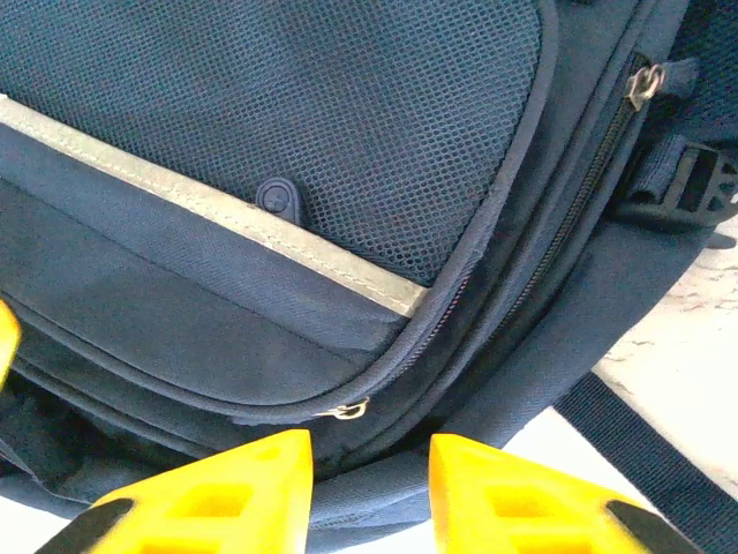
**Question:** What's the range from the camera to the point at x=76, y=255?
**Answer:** Approximately 6.2 in

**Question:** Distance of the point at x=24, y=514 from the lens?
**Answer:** Approximately 10.2 in

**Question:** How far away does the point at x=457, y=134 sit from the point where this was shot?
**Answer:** Approximately 4.8 in

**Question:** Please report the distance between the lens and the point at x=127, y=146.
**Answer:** Approximately 5.8 in

